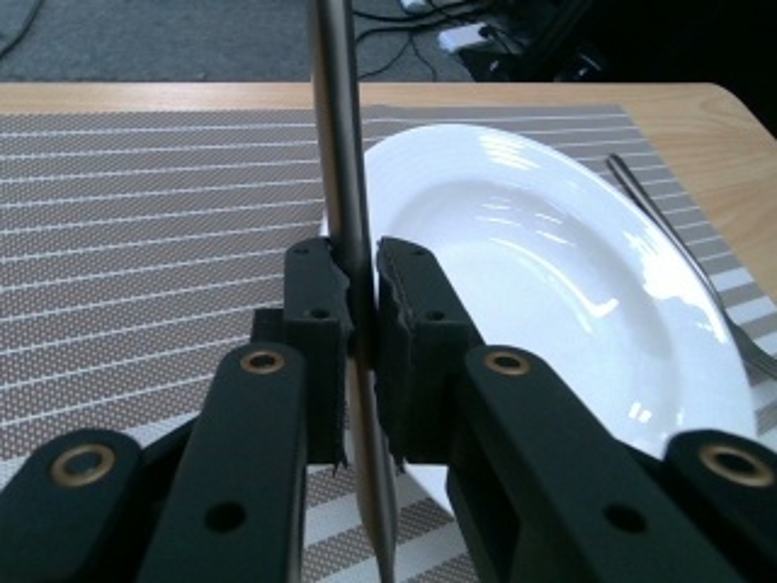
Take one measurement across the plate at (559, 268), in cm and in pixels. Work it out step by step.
True size ≈ 20.7 cm
Edge pixels: (381, 141), (754, 413)
Size in the image = √((754 − 381)² + (413 − 141)²) = 462 px
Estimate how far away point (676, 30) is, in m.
1.215
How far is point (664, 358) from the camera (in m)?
0.250
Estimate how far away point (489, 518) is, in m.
0.072
